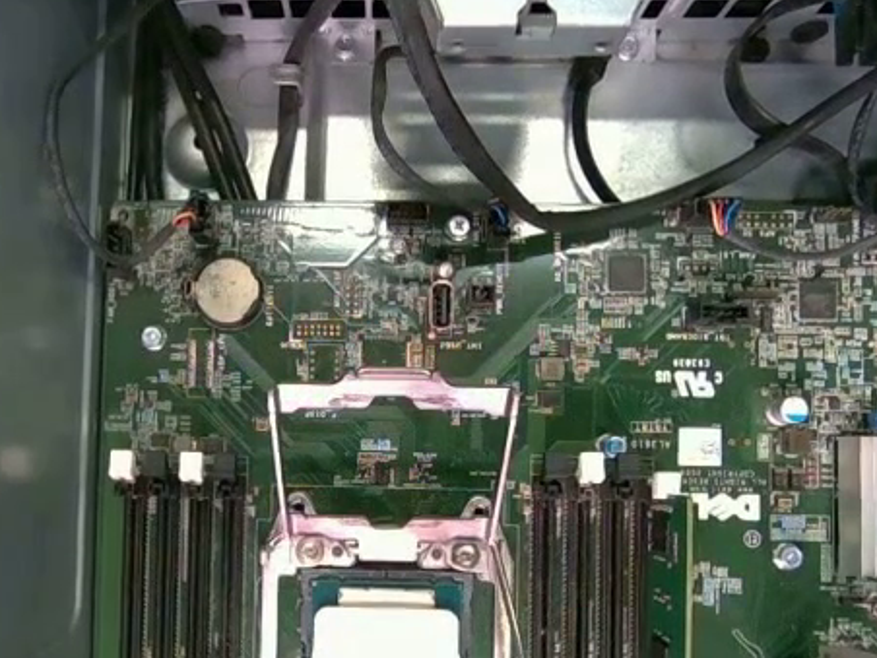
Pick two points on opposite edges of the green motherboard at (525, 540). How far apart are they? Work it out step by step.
True span: about 22.8 cm
Opposite edges: (97, 531), (856, 547)
Span in pixels = sqrt((856 - 97)^2 + (547 - 531)^2) = 759 px
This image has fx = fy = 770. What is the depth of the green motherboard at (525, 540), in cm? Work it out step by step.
Distance = focal length * true span / span in pixels = 770 * 22.8 / 759 = 23.1 cm
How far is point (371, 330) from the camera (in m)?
0.239
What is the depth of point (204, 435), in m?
0.240
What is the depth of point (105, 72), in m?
0.243
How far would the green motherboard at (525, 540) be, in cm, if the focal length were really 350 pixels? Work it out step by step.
Distance = focal length * true span / span in pixels = 350 * 22.8 / 759 = 10.5 cm
